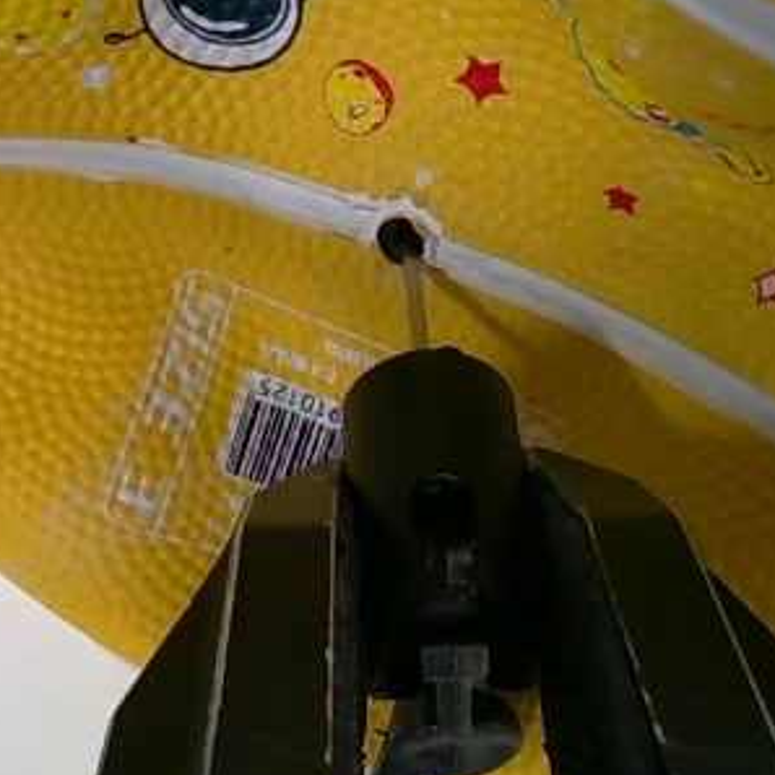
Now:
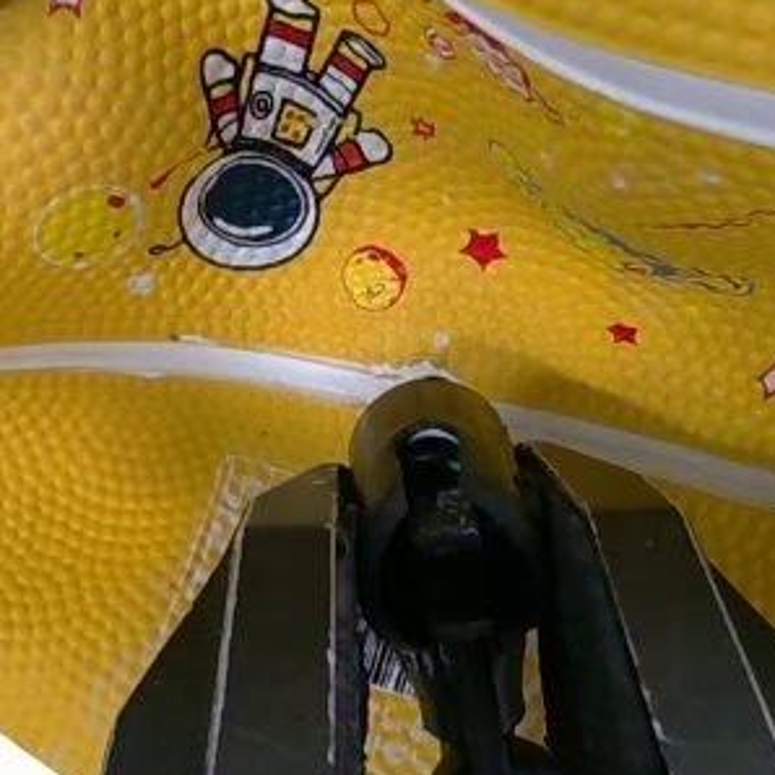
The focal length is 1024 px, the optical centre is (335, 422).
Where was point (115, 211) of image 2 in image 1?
out of view
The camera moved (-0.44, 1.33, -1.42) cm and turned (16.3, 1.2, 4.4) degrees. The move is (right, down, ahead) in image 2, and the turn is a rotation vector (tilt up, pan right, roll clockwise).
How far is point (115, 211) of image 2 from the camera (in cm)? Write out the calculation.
Same point in image 1: out of view, so can't triangulate
Depth ≈ 11.7 cm
